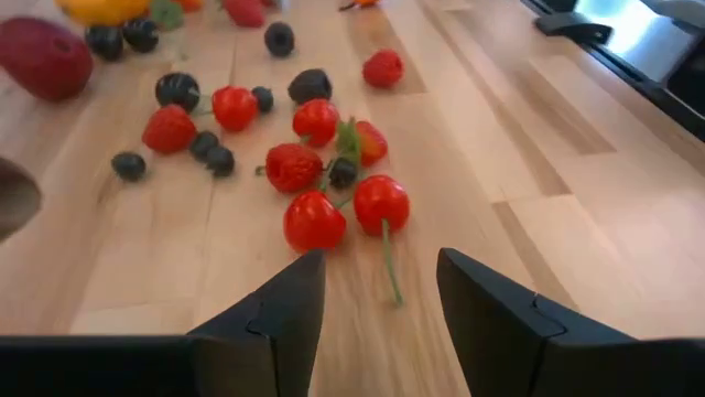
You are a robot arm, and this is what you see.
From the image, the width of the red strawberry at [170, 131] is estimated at 2.5 centimetres.
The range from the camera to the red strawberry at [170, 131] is 18.4 centimetres.
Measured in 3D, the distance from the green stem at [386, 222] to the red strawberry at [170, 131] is 12.3 centimetres.
